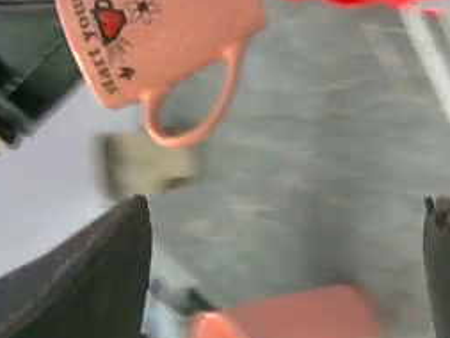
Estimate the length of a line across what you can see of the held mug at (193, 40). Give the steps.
Physical size ~ 8.9 cm
Edge pixels: (82, 72), (264, 20)
Size in pixels = sqrt((264 - 82)**2 + (72 - 20)**2) = 189 px
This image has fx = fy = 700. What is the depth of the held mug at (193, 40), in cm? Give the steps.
Depth = focal length * physical size / size in pixels = 700 * 8.9 / 189 = 33.0 cm
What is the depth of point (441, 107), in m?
0.473
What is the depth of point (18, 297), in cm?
9.1
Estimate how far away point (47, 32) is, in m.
0.345
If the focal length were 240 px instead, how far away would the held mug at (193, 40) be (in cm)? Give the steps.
Depth = focal length * physical size / size in pixels = 240 * 8.9 / 189 = 11.3 cm
